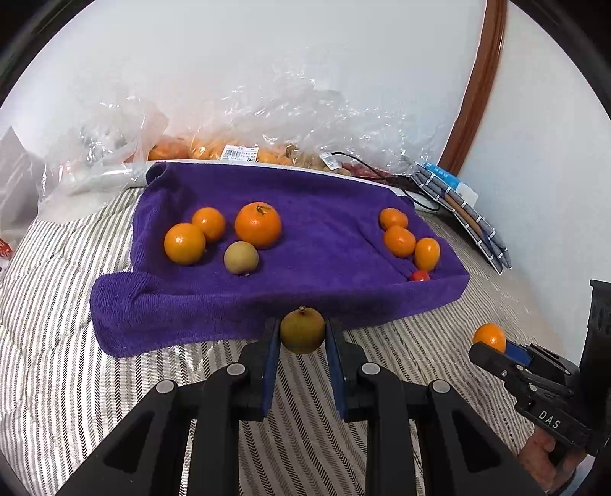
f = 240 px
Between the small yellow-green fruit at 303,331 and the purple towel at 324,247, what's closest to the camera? small yellow-green fruit
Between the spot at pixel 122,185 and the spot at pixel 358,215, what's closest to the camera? spot at pixel 122,185
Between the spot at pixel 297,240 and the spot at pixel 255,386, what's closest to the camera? spot at pixel 255,386
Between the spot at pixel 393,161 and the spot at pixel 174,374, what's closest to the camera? spot at pixel 174,374
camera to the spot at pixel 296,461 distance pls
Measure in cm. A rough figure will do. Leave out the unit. 10
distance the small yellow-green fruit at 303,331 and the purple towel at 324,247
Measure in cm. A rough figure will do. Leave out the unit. 14
